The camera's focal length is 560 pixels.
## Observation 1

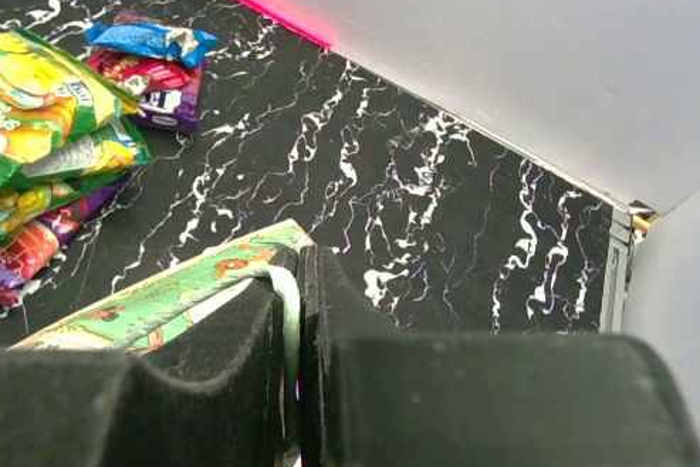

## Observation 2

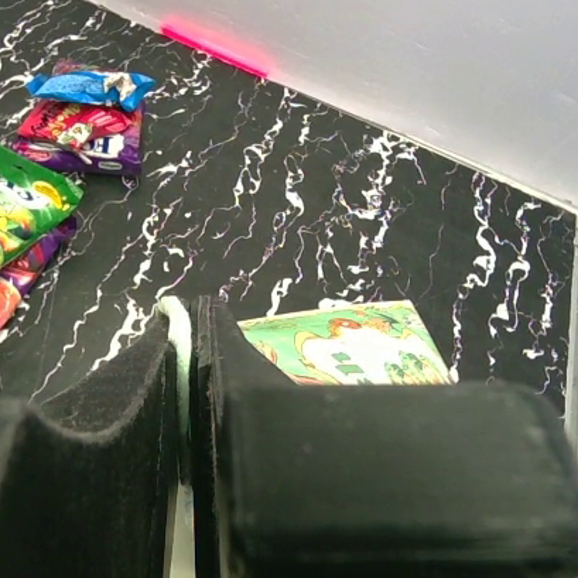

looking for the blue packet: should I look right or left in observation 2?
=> left
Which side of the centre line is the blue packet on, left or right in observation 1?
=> left
